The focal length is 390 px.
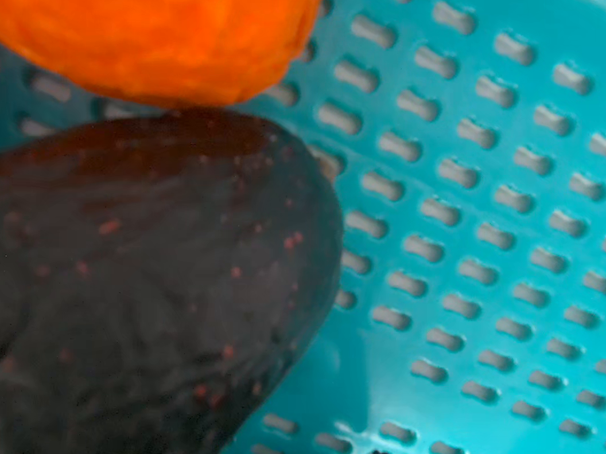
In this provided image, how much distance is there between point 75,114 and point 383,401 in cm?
9.9

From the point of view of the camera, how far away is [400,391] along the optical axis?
10.2 centimetres

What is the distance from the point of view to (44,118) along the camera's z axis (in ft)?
0.271

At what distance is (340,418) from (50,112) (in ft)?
0.321

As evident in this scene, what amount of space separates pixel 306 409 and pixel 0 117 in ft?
0.316

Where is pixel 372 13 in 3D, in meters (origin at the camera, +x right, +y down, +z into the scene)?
(0.015, -0.043, 0.088)

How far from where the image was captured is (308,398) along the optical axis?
10.0cm

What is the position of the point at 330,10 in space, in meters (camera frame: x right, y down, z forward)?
(0.005, -0.043, 0.087)

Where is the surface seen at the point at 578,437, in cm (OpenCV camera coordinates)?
(7.6, 5.5, 10.9)

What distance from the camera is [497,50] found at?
0.301 feet

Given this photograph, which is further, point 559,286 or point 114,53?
point 559,286

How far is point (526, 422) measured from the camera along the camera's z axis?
10.6 cm

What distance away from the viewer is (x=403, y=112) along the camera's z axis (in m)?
0.092

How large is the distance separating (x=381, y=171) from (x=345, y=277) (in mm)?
25

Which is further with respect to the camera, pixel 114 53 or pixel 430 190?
pixel 430 190

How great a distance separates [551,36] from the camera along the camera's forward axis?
92mm

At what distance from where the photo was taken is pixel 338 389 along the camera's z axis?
10.0cm

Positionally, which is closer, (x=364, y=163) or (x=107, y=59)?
(x=107, y=59)

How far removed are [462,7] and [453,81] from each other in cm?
1.4

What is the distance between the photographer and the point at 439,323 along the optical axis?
3.94 inches
